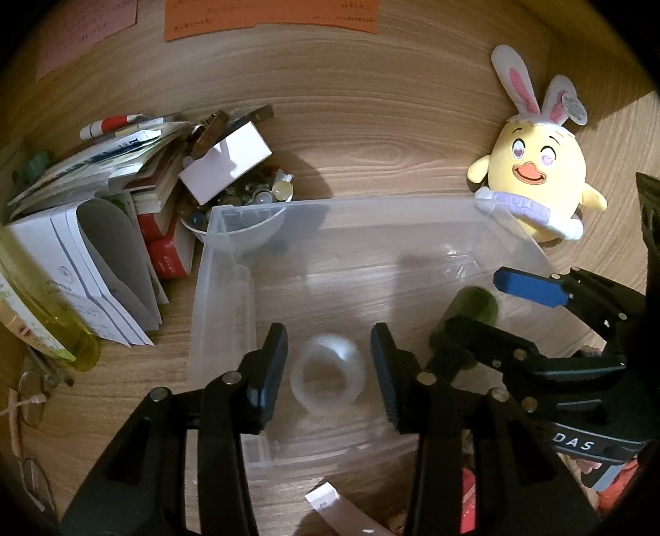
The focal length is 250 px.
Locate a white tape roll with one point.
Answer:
[328, 377]

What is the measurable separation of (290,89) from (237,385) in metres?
0.25

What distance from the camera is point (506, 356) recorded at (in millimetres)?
91

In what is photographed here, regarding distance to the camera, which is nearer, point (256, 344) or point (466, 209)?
point (256, 344)

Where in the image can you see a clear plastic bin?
(231, 289)

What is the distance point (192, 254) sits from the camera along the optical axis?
0.22 meters

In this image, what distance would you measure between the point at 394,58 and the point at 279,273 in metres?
0.26

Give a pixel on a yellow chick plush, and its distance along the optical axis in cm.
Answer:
(536, 182), 22.1 cm

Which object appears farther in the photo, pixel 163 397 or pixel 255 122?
pixel 255 122

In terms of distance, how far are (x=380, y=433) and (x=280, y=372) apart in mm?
97

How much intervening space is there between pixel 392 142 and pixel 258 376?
0.29 m

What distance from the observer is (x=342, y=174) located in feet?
0.97

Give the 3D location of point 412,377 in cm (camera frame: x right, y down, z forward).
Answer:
(2.8, 3.8, 7.8)

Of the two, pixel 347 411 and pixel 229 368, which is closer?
pixel 229 368

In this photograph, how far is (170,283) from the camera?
21.0 cm

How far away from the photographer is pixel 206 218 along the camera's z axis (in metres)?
0.19

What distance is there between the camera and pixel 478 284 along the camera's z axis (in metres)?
0.23

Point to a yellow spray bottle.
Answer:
(45, 313)

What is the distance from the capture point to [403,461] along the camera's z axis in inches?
4.88

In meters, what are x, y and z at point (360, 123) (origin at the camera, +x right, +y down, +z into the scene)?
(0.034, -0.162, 0.253)

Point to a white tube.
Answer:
(342, 511)

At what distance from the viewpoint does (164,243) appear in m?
0.17
